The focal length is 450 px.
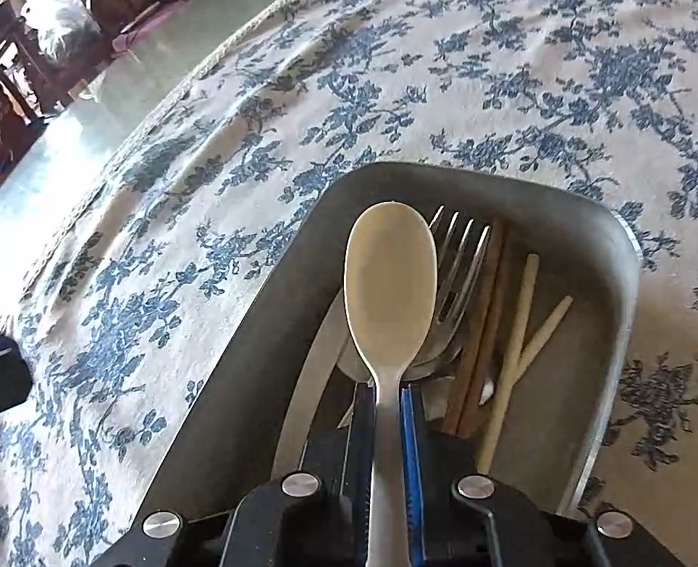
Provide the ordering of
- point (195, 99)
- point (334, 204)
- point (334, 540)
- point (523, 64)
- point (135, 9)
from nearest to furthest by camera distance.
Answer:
point (334, 540)
point (334, 204)
point (523, 64)
point (195, 99)
point (135, 9)

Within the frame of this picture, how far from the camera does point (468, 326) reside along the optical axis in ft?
0.528

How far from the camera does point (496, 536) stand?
6.3 centimetres

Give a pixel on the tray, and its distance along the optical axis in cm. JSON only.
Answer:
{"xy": [622, 265], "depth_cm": 13.0}

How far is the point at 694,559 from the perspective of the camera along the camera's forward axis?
0.331 feet

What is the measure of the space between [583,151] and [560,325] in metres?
0.112

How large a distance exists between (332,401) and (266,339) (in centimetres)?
3.4

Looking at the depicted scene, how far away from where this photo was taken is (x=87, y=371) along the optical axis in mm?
248

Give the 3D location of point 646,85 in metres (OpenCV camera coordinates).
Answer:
(0.195, -0.134, 0.228)

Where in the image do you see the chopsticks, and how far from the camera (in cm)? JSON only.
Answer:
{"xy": [514, 350], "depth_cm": 15.9}

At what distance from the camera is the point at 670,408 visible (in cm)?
13.5

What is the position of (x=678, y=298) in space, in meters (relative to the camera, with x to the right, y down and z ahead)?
(0.142, 0.006, 0.156)

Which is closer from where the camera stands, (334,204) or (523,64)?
(334,204)

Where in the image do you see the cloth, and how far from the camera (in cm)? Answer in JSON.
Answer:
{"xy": [607, 75], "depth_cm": 24.3}

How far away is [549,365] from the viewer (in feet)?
0.527

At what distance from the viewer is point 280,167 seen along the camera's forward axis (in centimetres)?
28.8

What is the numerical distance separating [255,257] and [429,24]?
263mm

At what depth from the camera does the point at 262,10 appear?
0.506 metres

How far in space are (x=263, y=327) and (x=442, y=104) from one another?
19.4cm

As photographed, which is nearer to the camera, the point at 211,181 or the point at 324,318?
the point at 324,318
